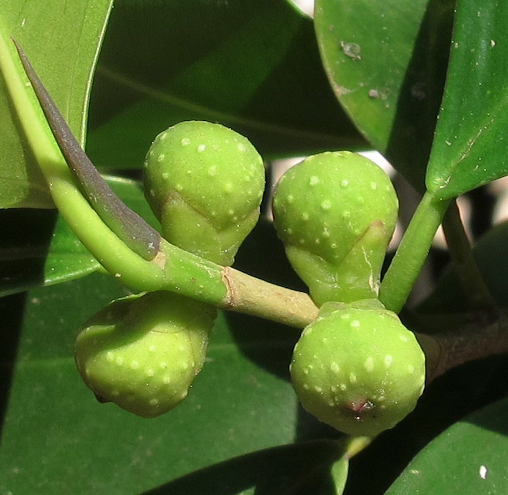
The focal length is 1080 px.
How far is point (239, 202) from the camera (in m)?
0.082
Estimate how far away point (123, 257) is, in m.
0.072
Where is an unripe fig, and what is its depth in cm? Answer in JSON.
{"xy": [337, 224], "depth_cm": 8.5}
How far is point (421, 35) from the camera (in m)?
0.103
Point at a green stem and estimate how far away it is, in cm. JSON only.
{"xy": [411, 253], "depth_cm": 8.7}
